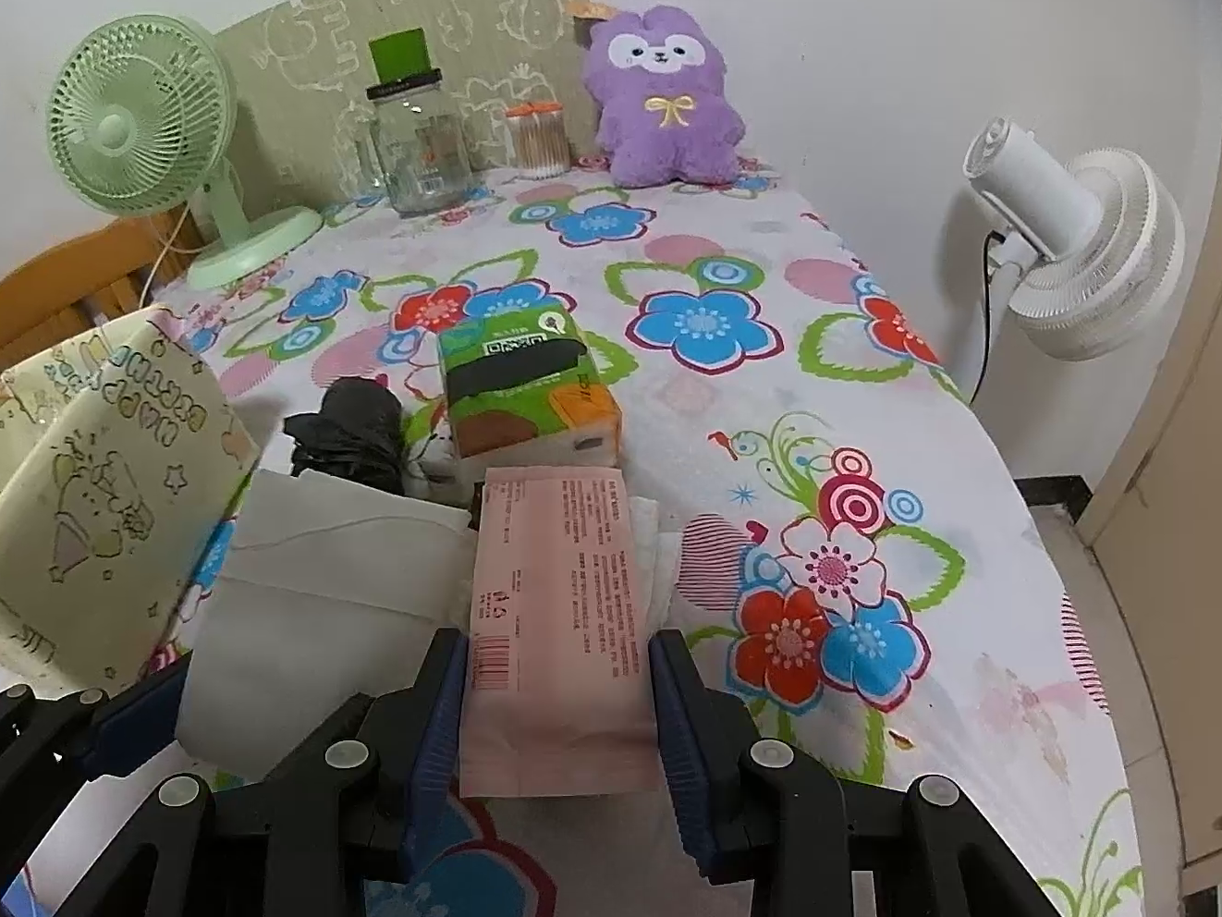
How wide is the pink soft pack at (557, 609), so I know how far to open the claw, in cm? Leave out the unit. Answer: 3.8
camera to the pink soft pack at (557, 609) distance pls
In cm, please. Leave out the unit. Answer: 12.3
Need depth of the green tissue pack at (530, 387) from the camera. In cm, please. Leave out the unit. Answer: 18.7
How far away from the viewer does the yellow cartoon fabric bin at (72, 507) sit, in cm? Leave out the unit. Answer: 15.2
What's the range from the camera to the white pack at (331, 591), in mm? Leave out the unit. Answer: 139
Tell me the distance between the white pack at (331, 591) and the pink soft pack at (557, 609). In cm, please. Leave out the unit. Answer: 6.1
